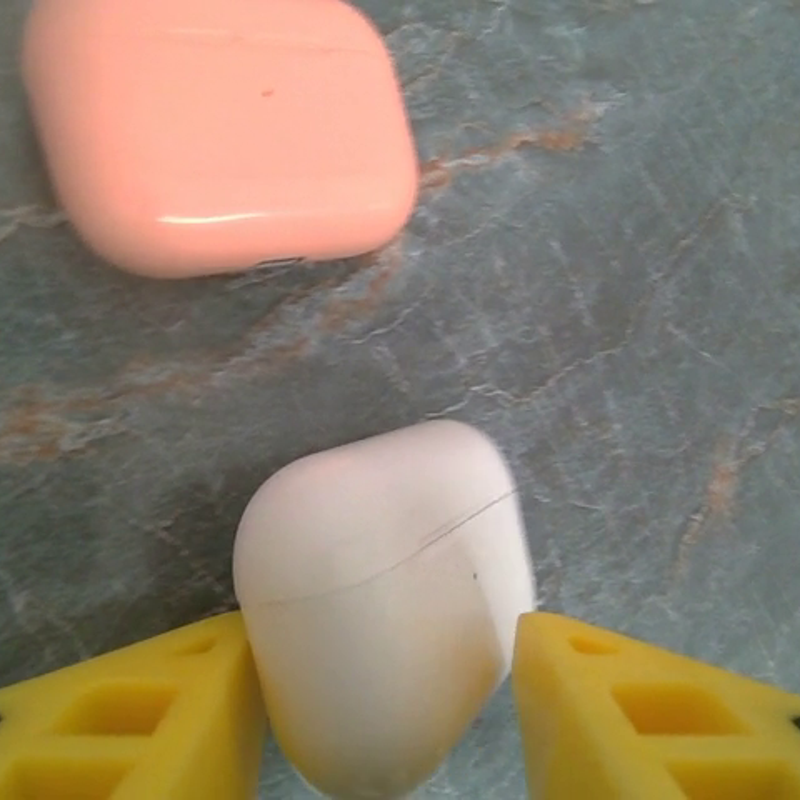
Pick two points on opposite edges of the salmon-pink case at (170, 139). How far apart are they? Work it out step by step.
Actual span ≈ 5.8 cm
Edges: (40, 139), (410, 139)
Span in the image = 410 − 40 = 370 px
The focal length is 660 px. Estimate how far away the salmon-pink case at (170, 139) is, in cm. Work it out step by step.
Distance = focal length × actual span / span in the image = 660 × 5.8 / 370 = 10.3 cm
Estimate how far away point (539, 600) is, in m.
0.136
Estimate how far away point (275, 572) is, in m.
0.075
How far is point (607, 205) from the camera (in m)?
0.167
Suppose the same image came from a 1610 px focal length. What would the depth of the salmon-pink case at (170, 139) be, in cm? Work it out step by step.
Distance = focal length × actual span / span in the image = 1610 × 5.8 / 370 = 25.2 cm
